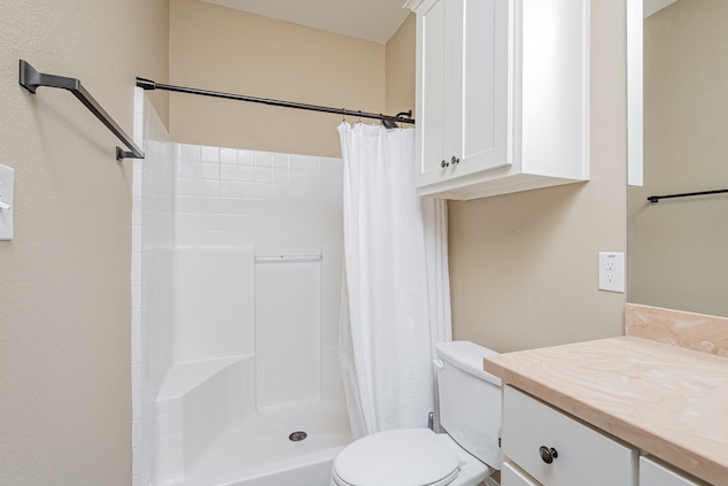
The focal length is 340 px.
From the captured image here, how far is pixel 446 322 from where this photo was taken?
175cm

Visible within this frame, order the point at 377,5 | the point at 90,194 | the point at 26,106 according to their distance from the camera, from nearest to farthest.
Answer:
the point at 26,106
the point at 90,194
the point at 377,5

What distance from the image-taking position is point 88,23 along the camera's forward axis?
91 cm

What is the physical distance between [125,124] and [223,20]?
4.84 feet

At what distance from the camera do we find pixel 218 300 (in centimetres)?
219

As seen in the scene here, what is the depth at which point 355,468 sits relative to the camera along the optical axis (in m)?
1.18

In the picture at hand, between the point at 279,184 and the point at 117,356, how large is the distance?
149 centimetres

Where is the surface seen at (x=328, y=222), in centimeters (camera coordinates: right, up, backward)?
(-26, 15, -252)

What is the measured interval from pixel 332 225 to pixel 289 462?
1490 mm

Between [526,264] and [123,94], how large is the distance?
166 cm

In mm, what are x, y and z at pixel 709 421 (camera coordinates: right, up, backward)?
(535, -276, -529)

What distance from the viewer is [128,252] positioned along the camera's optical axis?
1305 mm

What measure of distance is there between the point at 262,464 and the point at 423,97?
1864 millimetres

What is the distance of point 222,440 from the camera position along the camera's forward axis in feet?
6.47

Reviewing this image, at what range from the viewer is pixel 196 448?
5.83ft

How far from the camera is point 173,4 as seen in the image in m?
2.20

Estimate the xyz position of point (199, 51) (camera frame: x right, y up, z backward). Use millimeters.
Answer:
(-1100, 1280, -2268)

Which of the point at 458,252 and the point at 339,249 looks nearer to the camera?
the point at 458,252

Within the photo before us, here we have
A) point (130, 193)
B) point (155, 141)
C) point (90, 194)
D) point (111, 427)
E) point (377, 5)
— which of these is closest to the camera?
point (90, 194)

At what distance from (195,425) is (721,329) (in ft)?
7.01

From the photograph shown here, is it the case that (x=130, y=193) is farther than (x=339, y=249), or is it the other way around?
(x=339, y=249)

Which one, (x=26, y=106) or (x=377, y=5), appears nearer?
(x=26, y=106)

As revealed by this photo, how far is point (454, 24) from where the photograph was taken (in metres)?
1.28
